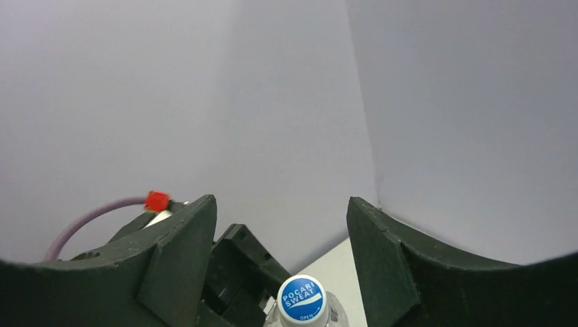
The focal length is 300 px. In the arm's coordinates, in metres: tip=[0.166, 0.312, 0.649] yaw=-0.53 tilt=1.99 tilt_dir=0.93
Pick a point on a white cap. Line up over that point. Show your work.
White cap: pixel (302, 296)
Spot straight below the gripper: (307, 289)
Gap right in the image ≈ -0.004 m
Gap up in the image ≈ -0.003 m
Image right, in the arm's axes = (cos(yaw), sin(yaw)) = (cos(-0.53), sin(-0.53)) = (0.863, -0.506)
Image up, in the arm's axes = (-sin(yaw), cos(yaw)) = (0.506, 0.863)
Move = gap right · image right + gap up · image up = -0.004 · (0.863, -0.506) + (-0.003) · (0.506, 0.863) = (-0.005, -0.001) m
Target = tip + move = (0.166, 0.312) + (-0.005, -0.001) = (0.161, 0.311) m
Distance to move = √((-0.005)² + (-0.001)²) = 0.005 m
Already lined up (within 0.02 m)? 0.005 < 0.02, so yes
